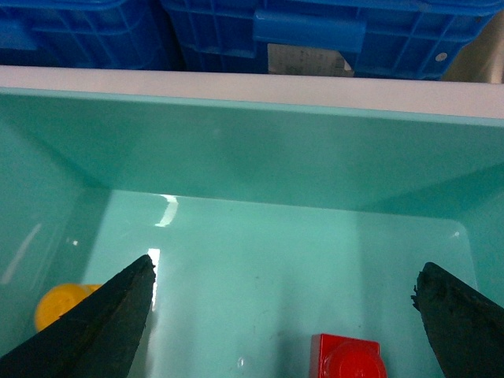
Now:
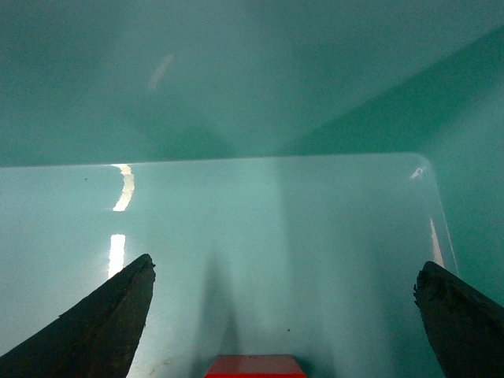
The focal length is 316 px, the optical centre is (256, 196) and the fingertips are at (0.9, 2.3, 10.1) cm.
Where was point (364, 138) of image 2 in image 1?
[418, 208]
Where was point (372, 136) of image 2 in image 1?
[424, 207]
